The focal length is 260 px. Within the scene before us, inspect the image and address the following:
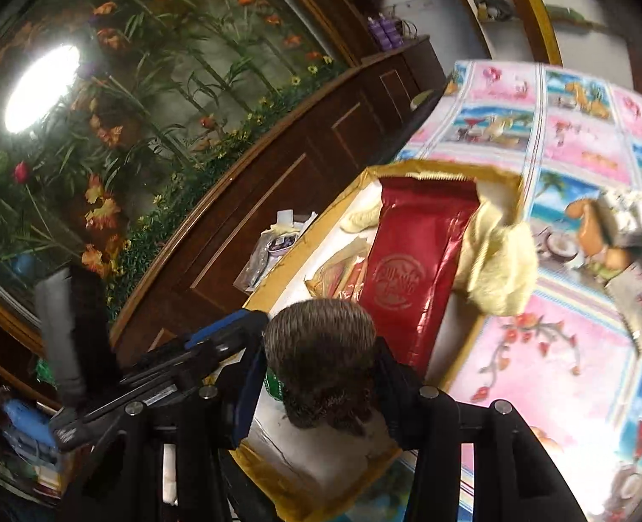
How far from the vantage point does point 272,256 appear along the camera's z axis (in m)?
0.76

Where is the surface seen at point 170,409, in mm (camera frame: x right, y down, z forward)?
(-52, 50, 68)

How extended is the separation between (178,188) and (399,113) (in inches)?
43.68

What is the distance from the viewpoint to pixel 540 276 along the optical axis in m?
0.14

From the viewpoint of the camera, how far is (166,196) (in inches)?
29.95

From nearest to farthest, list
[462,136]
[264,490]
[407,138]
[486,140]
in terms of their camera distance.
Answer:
[264,490] → [486,140] → [462,136] → [407,138]

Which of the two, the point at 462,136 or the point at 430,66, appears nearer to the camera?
the point at 462,136

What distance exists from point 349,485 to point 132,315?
2.897ft

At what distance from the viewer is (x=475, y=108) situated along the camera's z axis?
0.986ft

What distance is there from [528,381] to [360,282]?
13.6 centimetres

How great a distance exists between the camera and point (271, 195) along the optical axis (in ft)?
3.06

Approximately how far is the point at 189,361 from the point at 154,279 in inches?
30.61

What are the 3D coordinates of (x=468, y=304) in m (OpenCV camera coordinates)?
(0.105, 0.030, 0.163)

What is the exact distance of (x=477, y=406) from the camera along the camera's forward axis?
69 mm

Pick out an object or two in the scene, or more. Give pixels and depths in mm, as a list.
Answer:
- knitted roll (320, 365): 103 mm

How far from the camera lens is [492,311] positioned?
0.11m

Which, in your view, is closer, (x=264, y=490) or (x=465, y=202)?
(x=264, y=490)

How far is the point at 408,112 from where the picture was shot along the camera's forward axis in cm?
118.1
